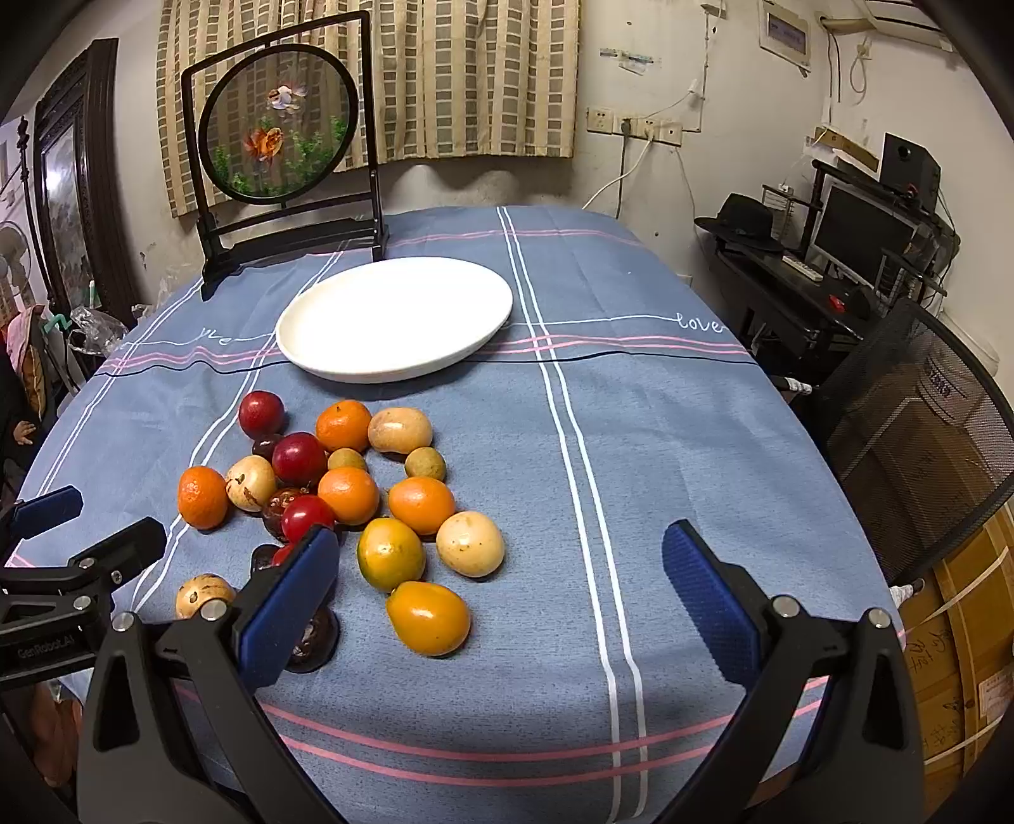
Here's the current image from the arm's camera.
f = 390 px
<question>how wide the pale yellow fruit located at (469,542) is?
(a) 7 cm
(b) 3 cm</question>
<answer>b</answer>
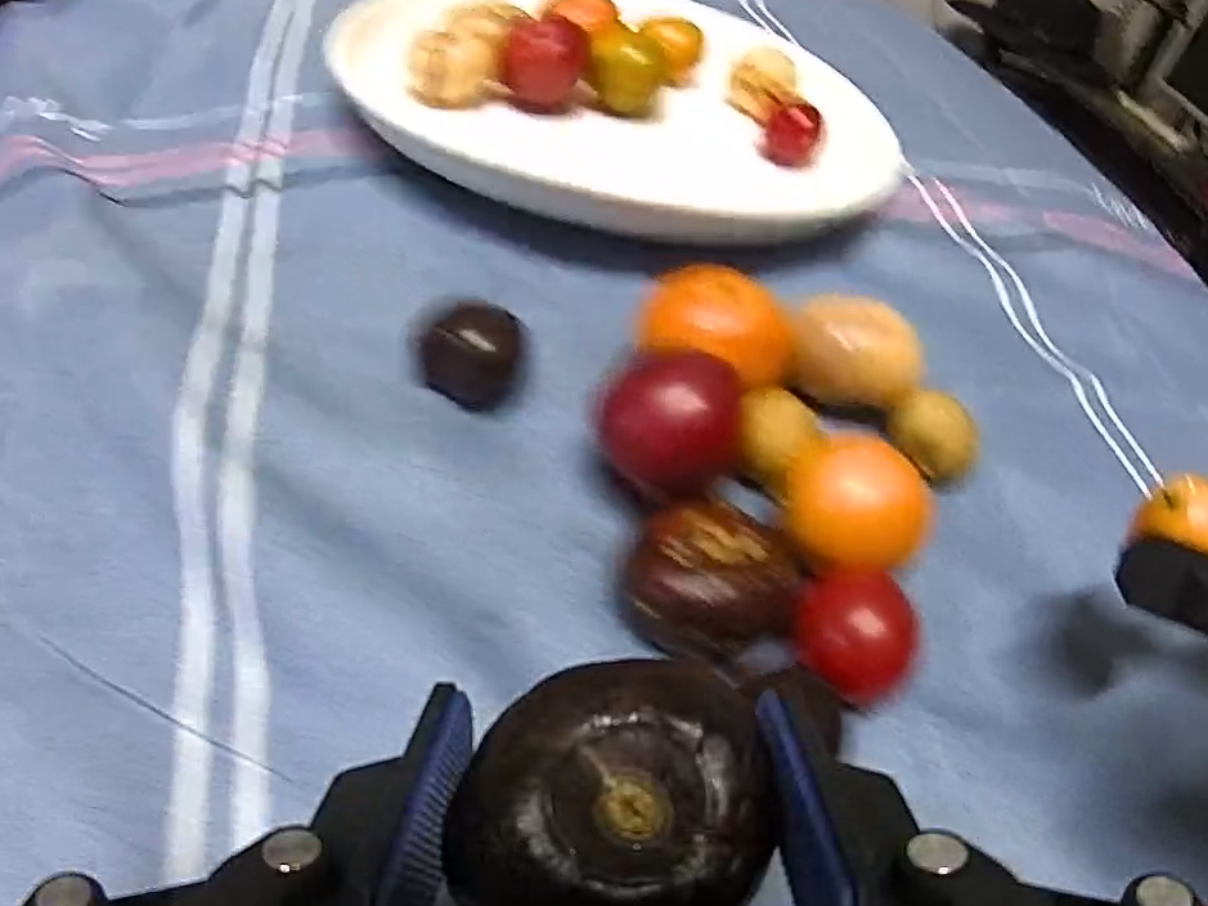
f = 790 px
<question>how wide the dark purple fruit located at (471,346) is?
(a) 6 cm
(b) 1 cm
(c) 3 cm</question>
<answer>c</answer>
